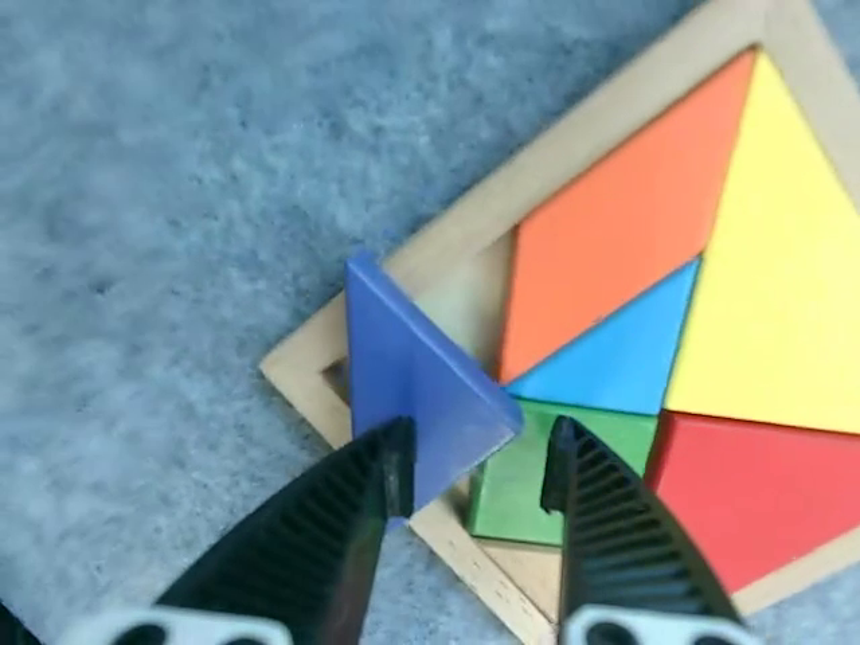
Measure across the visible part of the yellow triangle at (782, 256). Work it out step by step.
True size ≈ 6.7 cm
Opposite edges: (762, 420), (800, 113)
Size in pixels = √((800 − 762)² + (420 − 113)²) = 309 px
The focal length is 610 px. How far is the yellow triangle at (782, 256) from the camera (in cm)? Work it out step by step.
Distance from the camera = focal length × true size ÷ size in pixels = 610 × 6.7 ÷ 309 = 13.2 cm
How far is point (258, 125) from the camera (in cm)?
12.1
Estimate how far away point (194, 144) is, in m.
0.122
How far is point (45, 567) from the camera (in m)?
0.160
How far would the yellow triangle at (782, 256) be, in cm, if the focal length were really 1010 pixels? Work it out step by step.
Distance from the camera = focal length × true size ÷ size in pixels = 1010 × 6.7 ÷ 309 = 21.9 cm
